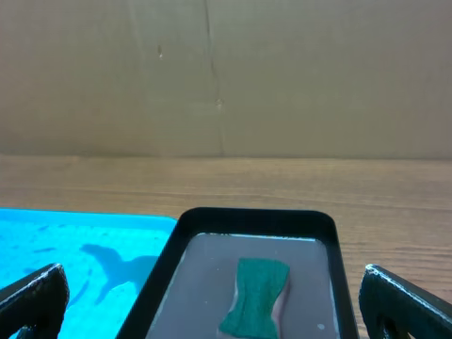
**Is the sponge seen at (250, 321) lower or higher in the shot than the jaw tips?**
lower

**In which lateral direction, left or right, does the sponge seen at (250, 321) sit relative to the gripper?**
right

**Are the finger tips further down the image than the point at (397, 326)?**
no

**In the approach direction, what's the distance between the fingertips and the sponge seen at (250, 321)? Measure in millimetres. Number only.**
117

